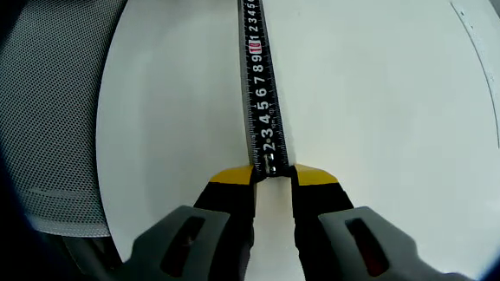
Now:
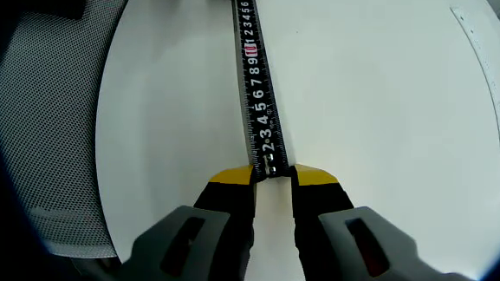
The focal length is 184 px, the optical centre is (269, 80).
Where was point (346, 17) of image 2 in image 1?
[347, 6]
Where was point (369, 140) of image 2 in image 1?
[365, 123]
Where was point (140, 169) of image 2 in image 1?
[140, 144]
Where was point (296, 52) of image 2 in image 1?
[297, 35]
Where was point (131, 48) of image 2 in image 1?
[137, 28]
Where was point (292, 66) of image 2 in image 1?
[292, 47]
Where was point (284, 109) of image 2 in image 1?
[283, 88]
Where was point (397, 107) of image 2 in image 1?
[393, 93]
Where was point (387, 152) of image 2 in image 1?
[383, 137]
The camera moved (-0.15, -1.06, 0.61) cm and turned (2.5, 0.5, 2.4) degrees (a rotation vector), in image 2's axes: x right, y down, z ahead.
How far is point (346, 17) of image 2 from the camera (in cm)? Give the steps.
Same point in image 1: (347, 6)
Lens distortion: too large to triangulate
Estimated depth ≈ 18.0 cm
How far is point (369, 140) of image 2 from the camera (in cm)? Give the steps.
Same point in image 1: (365, 123)
Lens distortion: too large to triangulate
Estimated depth ≈ 13.0 cm
